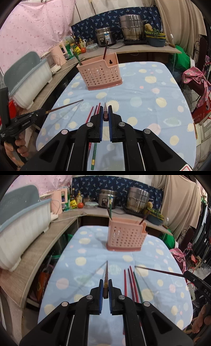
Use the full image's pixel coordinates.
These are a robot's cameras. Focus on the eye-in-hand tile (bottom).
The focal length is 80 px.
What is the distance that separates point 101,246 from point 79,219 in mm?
588

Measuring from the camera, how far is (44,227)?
0.305 m

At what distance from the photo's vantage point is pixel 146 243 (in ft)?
1.556

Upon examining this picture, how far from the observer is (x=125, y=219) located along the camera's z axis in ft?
1.094

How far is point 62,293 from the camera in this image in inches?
8.70

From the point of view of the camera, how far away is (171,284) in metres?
0.277

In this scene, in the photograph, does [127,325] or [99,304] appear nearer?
[127,325]

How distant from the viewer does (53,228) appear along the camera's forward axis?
14.47 inches

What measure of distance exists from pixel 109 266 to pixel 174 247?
3.958 ft

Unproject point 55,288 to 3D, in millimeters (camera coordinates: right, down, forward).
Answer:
(-172, 96, 227)

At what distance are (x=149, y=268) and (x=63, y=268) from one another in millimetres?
365

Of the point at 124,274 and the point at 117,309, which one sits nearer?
the point at 117,309

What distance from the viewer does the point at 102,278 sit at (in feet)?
0.914

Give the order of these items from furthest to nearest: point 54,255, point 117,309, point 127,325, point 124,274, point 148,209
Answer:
point 148,209 → point 54,255 → point 124,274 → point 117,309 → point 127,325

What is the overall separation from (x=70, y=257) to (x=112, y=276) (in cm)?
19.4

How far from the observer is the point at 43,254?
0.234m

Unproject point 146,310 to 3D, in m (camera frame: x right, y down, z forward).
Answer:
(0.033, 0.041, 0.052)
